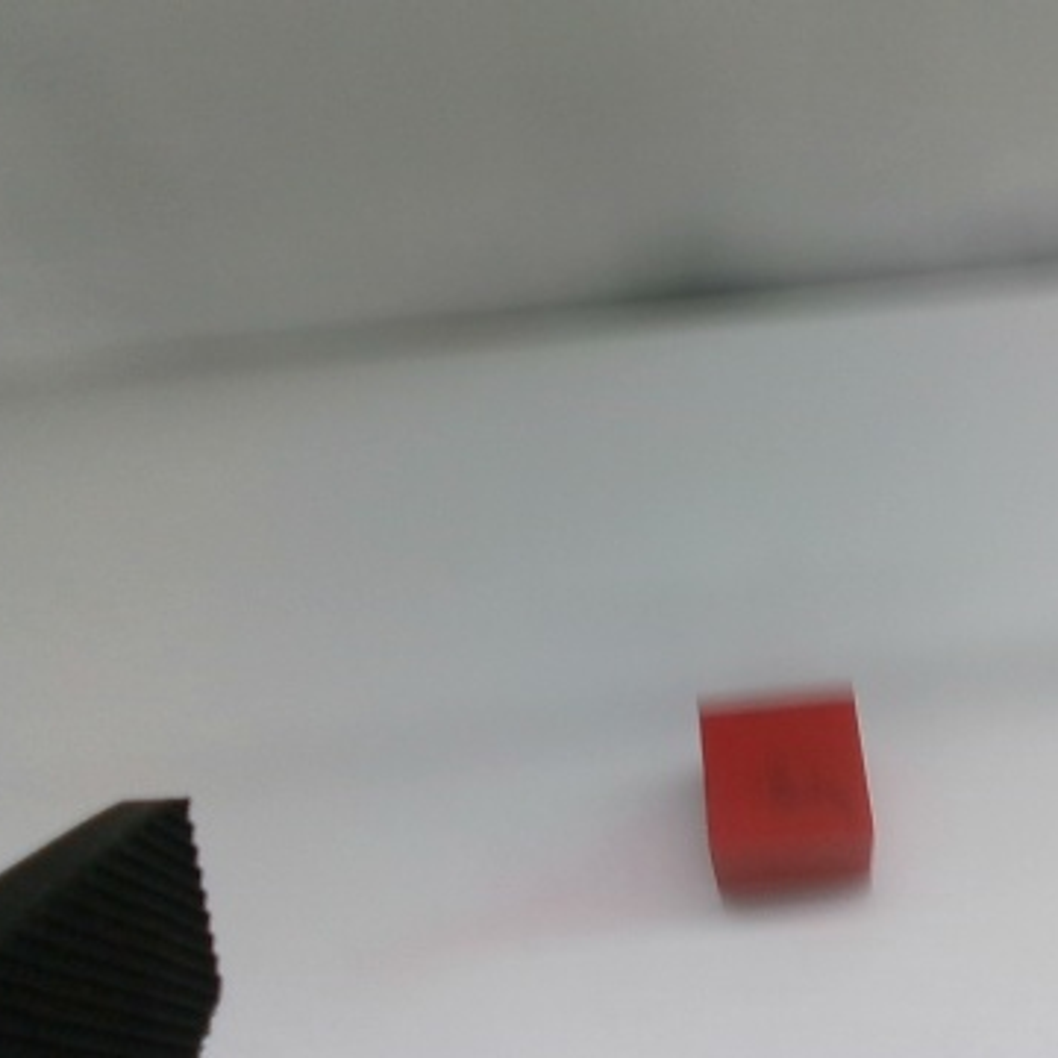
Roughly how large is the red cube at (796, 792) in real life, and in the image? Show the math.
Actual size ≈ 4.9 cm
Endpoints: (705, 800), (866, 786)
Size in pixels = √((866 − 705)² + (800 − 786)²) = 162 px
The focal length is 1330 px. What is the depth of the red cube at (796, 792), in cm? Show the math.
Depth = focal length × actual size ÷ size in pixels = 1330 × 4.9 ÷ 162 = 40.2 cm
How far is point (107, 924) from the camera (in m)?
0.099
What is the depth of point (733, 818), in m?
0.403
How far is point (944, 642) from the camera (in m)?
0.485
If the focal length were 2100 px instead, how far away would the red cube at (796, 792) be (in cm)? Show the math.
Depth = focal length × actual size ÷ size in pixels = 2100 × 4.9 ÷ 162 = 63.5 cm
